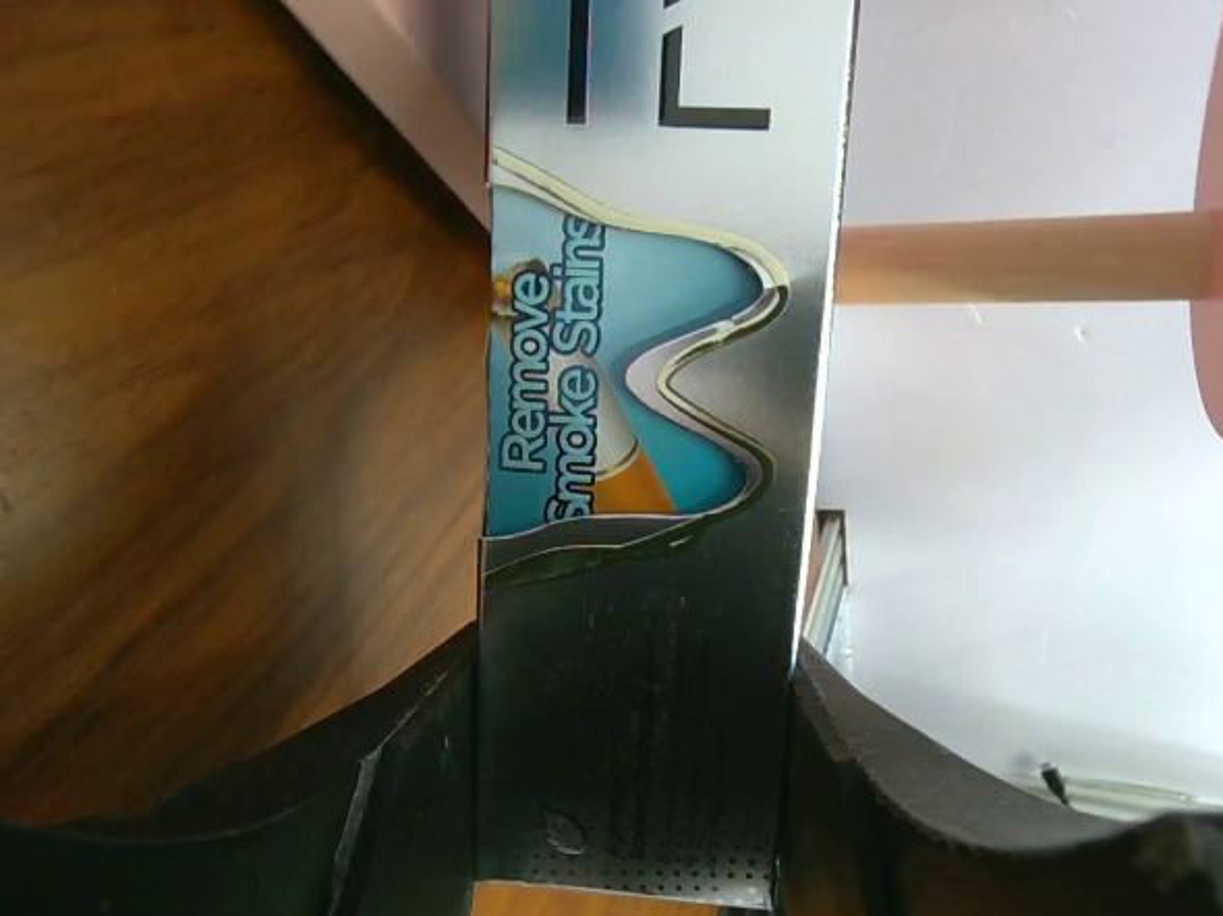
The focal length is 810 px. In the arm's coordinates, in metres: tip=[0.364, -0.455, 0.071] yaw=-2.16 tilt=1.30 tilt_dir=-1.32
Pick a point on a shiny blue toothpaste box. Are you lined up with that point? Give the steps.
Shiny blue toothpaste box: pixel (656, 417)
Where the gripper would land if lowered straight down: (396, 616)
Offset right in the image ≈ -0.036 m (measured parallel to the ground, though from here the point appears right of the landing spot)
Offset up in the image ≈ 0.037 m
Image right, in the arm's axes = (cos(yaw), sin(yaw)) = (cos(-2.16), sin(-2.16)) = (-0.556, -0.831)
Image up, in the arm's axes = (-sin(yaw), cos(yaw)) = (0.831, -0.556)
Move = offset right * image right + offset up * image up = -0.036 * (-0.556, -0.831) + 0.037 * (0.831, -0.556) = (0.051, 0.009) m
Target = tip + move = (0.364, -0.455) + (0.051, 0.009) = (0.415, -0.446) m
Distance to move = sqrt(0.051^2 + 0.009^2) = 0.052 m
Lined up (within 0.02 m)? 0.052 >= 0.02, so no
